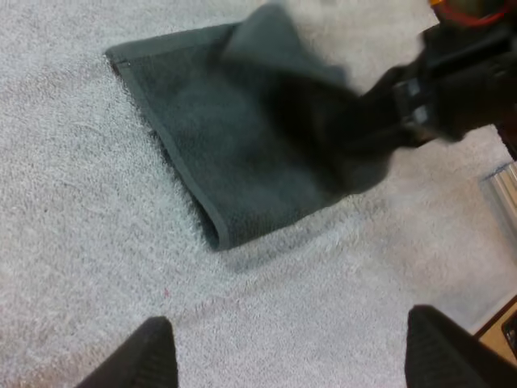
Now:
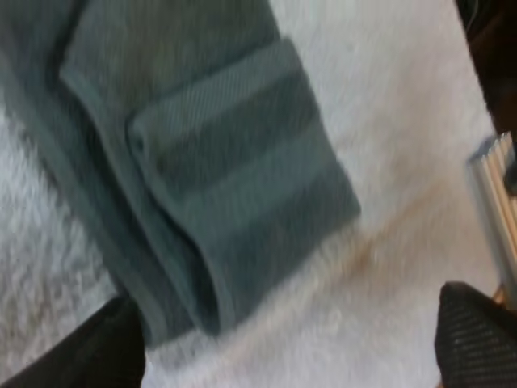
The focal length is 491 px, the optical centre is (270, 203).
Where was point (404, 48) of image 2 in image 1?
hidden
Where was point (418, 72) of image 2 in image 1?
hidden
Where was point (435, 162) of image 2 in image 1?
[447, 176]
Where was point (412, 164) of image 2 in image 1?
[423, 175]
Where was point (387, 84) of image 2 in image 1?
hidden
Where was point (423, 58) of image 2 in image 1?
hidden
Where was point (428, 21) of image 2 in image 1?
hidden
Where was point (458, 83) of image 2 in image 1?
hidden
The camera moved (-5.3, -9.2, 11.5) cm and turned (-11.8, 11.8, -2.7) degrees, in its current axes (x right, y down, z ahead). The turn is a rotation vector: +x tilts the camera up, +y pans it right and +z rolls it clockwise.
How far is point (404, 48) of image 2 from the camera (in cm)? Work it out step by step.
In image 1: hidden, so can't triangulate
Depth by eye: about 37.3 cm
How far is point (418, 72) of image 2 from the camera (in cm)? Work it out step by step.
In image 1: hidden, so can't triangulate
Depth by eye: about 38.5 cm
